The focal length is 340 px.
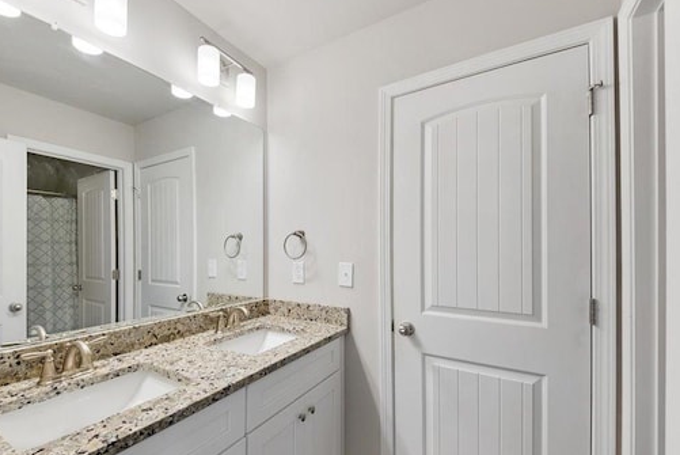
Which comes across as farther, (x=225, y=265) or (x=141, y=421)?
(x=225, y=265)

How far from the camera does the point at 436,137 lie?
1537 mm

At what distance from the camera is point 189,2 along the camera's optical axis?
1.56 metres

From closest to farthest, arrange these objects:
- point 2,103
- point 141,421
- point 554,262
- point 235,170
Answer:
point 141,421
point 2,103
point 554,262
point 235,170

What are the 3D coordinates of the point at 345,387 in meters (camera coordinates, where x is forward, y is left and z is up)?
(1.68, -0.02, -0.82)

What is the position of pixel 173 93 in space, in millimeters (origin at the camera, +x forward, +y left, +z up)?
(1518, 759, 599)

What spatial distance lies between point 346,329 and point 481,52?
1361mm

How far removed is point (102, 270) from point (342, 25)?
5.14 ft

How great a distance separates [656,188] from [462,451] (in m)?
1.19

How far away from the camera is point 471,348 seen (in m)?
1.41

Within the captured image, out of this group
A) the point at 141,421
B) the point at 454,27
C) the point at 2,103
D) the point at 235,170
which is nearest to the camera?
the point at 141,421

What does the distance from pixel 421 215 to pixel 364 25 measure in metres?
0.99

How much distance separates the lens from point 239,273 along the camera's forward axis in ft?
6.01

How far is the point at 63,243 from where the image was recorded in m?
1.11

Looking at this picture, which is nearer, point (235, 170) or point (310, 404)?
point (310, 404)

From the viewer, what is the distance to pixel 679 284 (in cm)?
49

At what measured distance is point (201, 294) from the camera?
64.7 inches

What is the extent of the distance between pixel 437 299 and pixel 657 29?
44.0 inches

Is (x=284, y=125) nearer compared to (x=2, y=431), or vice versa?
(x=2, y=431)

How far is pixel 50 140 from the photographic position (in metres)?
1.12

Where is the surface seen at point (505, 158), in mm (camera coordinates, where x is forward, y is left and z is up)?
(1392, -640, 263)

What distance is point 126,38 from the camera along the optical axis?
4.42 ft

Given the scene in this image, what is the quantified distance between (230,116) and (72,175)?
0.85 m
